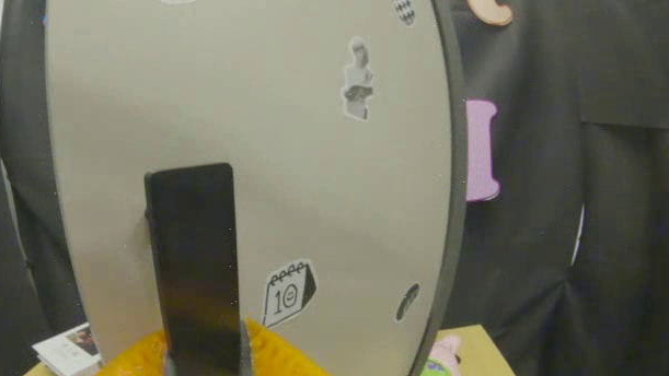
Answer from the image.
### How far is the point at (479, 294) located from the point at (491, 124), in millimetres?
323

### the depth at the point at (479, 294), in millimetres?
579

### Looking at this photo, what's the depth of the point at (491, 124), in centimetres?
47.9

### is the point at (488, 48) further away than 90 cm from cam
no

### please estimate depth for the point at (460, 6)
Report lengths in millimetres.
445

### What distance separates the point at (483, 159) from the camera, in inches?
19.1

